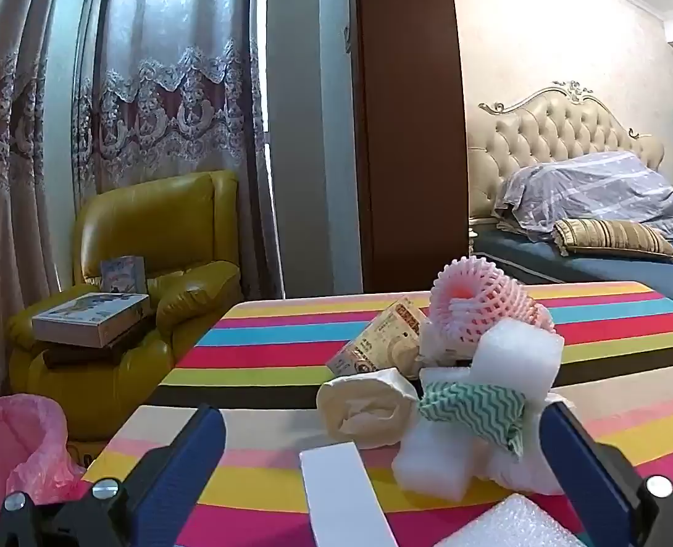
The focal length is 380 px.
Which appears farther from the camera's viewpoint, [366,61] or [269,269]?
[269,269]

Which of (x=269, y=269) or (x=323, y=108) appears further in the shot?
(x=269, y=269)

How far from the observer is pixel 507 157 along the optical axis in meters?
2.03

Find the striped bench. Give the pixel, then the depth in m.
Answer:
(273, 328), 0.571 m

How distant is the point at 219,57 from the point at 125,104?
562mm

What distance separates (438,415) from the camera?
0.24m

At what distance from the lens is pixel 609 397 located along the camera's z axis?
11.43 inches

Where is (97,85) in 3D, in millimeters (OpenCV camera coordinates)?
(-1343, -1041, 1602)

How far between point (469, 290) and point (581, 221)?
1481 millimetres

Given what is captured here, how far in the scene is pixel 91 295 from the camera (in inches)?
49.67

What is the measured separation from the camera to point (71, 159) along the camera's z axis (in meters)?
1.59

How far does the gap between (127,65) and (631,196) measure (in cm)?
284.1

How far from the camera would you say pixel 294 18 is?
59.12 inches

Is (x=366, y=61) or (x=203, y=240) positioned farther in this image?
(x=203, y=240)

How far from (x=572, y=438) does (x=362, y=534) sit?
0.11 meters

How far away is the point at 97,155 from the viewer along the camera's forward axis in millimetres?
1712

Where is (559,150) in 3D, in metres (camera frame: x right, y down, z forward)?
(1.396, -0.825, 2.055)

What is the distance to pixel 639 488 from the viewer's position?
53 millimetres
